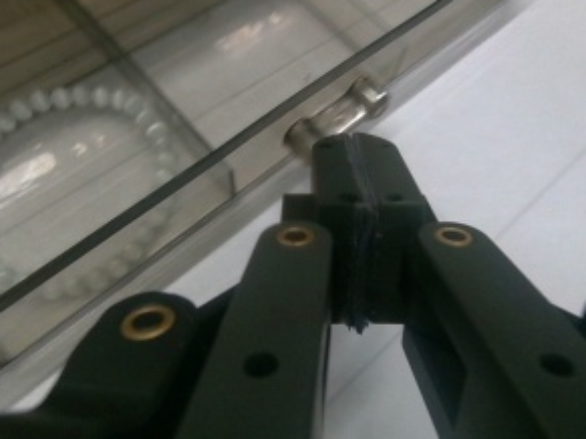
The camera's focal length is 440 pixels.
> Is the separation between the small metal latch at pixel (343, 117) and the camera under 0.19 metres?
yes
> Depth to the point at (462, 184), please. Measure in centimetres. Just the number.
13.9
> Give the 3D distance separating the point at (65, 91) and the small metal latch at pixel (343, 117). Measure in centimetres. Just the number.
9.1
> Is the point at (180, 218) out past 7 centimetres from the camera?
yes
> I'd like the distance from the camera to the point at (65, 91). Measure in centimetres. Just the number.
14.5
